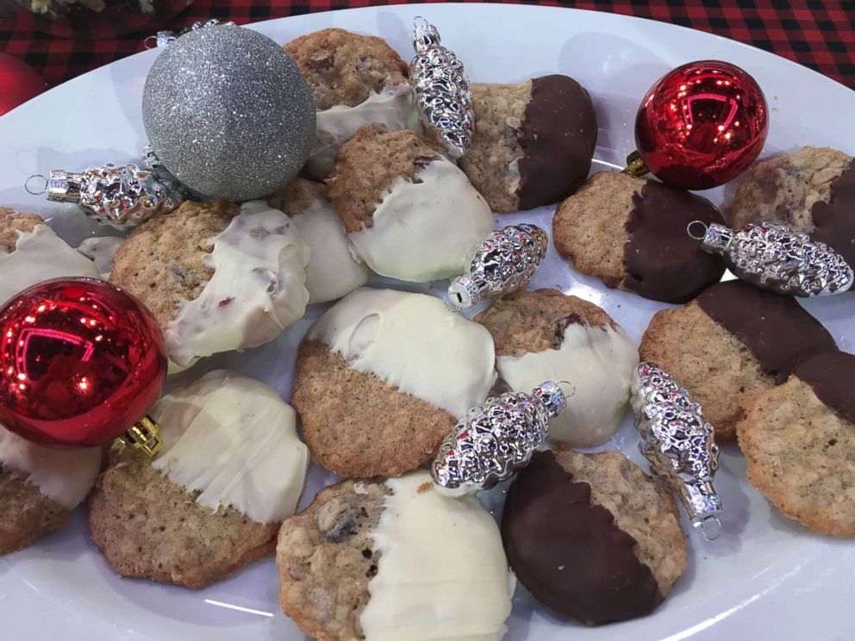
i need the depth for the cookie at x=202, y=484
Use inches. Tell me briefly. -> Around 12.6 inches.
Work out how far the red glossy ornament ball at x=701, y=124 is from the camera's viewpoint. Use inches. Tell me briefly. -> 13.7 inches from the camera.
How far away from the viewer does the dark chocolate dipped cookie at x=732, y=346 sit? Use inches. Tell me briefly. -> It's 13.7 inches away.
